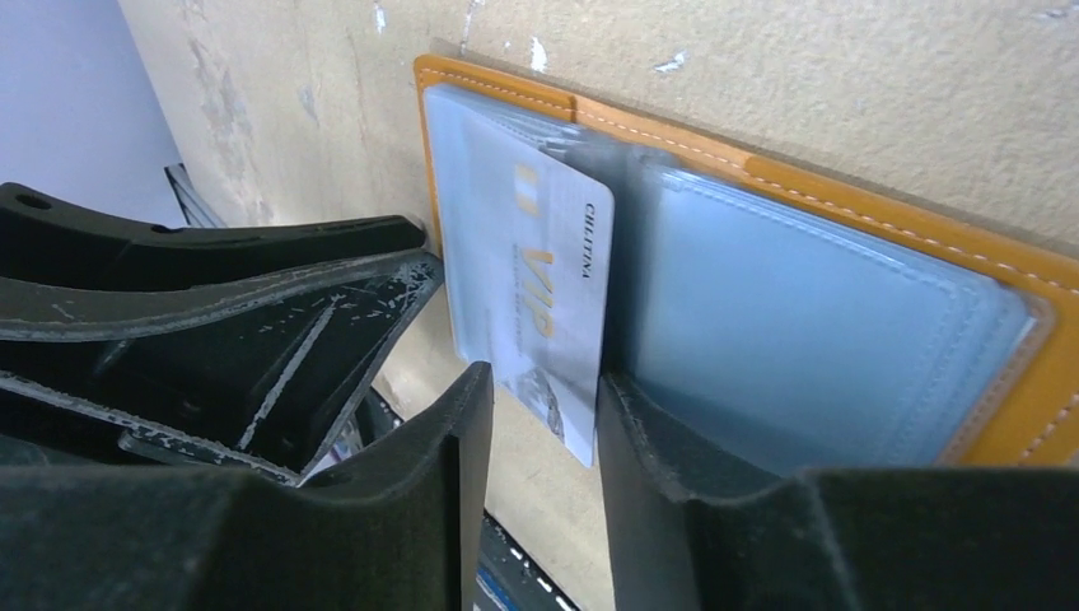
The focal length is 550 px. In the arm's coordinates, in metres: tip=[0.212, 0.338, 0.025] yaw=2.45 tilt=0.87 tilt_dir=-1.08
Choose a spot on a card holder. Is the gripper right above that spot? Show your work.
Card holder: pixel (923, 308)
Where the gripper would land: (552, 366)
Offset right in the image ≈ 0.073 m
Offset up in the image ≈ 0.053 m
Image right, in the arm's axes = (cos(yaw), sin(yaw)) = (cos(2.45), sin(2.45)) = (-0.770, 0.638)
Image up, in the arm's axes = (-sin(yaw), cos(yaw)) = (-0.638, -0.770)
Move = offset right · image right + offset up · image up = 0.073 · (-0.770, 0.638) + 0.053 · (-0.638, -0.770) = (-0.090, 0.006) m
New position = tip + move = (0.212, 0.338) + (-0.090, 0.006) = (0.122, 0.344) m
Length of the move = √((-0.090)² + 0.006²) = 0.090 m
Lined up (within 0.02 m)? 0.090 ≥ 0.02, so no
